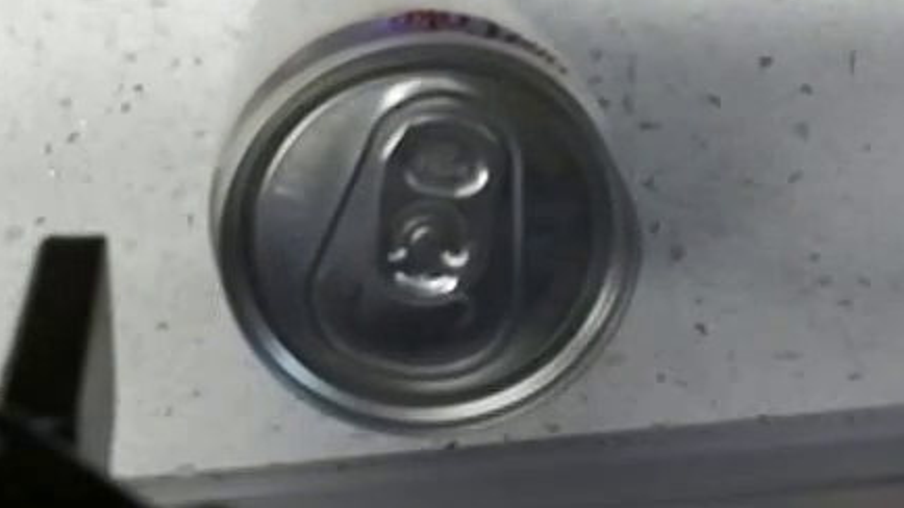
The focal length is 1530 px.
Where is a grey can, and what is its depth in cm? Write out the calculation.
Position in the image: (419, 192)
Opposite edges: (218, 261), (591, 107)
Apparent size = sqrt((591 - 218)**2 + (261 - 107)**2) = 404 px
Physical size ~ 5.2 cm
Distance = focal length * physical size / apparent size = 1530 * 5.2 / 404 = 19.7 cm
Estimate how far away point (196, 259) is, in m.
0.303
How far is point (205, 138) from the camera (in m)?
0.297
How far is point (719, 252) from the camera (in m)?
0.299
